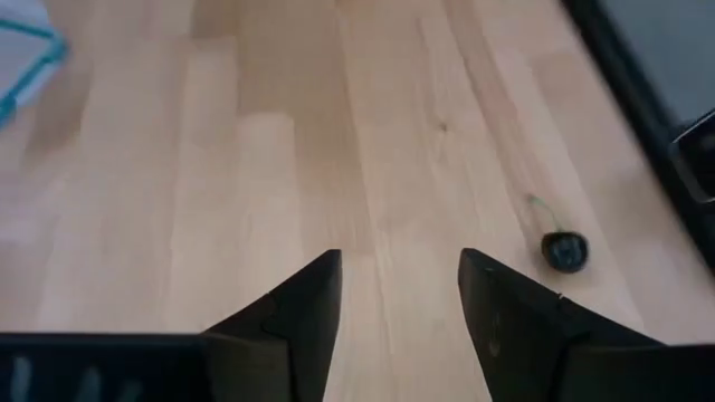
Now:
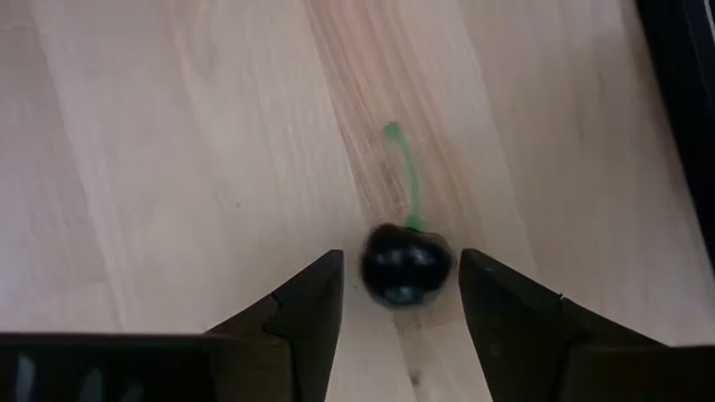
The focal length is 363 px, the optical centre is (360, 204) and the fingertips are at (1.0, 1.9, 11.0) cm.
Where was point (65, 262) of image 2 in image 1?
[350, 244]
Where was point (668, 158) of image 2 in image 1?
[675, 217]
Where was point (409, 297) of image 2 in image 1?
[572, 265]
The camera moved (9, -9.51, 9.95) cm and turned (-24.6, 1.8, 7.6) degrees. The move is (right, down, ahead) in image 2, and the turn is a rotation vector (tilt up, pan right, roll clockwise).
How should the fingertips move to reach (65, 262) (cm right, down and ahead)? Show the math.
Same point in image 1: (350, 244)
Lens distortion: small
Corrected for the turn = (350, 244) rotated by (24.6, -1.8, -7.6) degrees = (333, 86)
Parallax in x = 333 - 65 = 268 px
Pixels from centre = 333 - 360 = -27 px
Depth = (focal length * move right - pixels from centre * move ahead) / parallax = (363 * 9 - (-27) * 9.95) / 268 = (3267 - (-268.65)) / 268 = 3535.65 / 268 = 13.2 cm
Right of the camera ≈ -10.9 cm
Down from the camera ≈ 2.2 cm
Offset = (right, down, depth) - fingertips = (-10.9, 2.2, 13.2) - (1.0, 1.9, 11.0) = (-11.9, 0.3, 2.2) cm
Between the fingers? no
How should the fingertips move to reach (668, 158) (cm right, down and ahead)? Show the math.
Same point in image 1: (675, 217)
Lens distortion: small
Corrected for the turn = (675, 217) rotated by (24.6, -1.8, -7.6) degrees = (676, 9)
Parallax in y = 9 - 158 = -149 px
Pixels from centre = 9 - 204 = -195 px
Depth = (focal length * move down - pixels from centre * move ahead) / parallax = (363 * (-9.51) - (-195) * 9.95) / (-149) = (-3452.13 - (-1940.25)) / (-149) = -1511.88 / (-149) = 10.1 cm
Right of the camera = (x - centre x) * depth / focal length = (668 - 360) * 10.1 / 363 = 8.6 cm
Down from the camera = (y - centre y) * depth / focal length = (158 - 204) * 10.1 / 363 = -1.3 cm
Offset = (right, down, depth) - fingertips = (8.6, -1.3, 10.1) - (1.0, 1.9, 11.0) = (7.6, -3.2, -0.9) cm
Between the fingers? no
